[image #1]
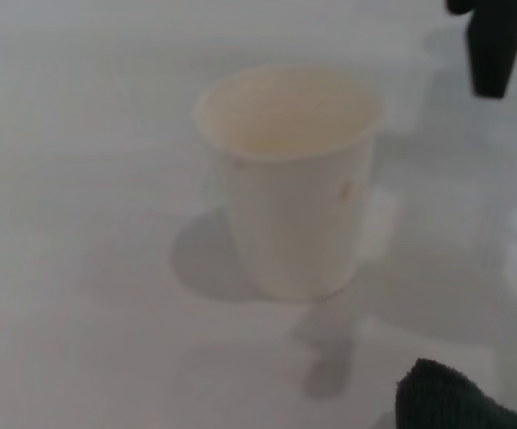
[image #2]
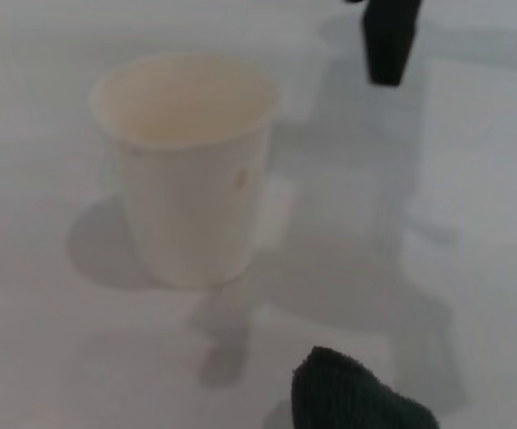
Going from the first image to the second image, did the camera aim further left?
No
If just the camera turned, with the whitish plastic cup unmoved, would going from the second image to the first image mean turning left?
Yes
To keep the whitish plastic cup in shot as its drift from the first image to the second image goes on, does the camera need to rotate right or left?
Left
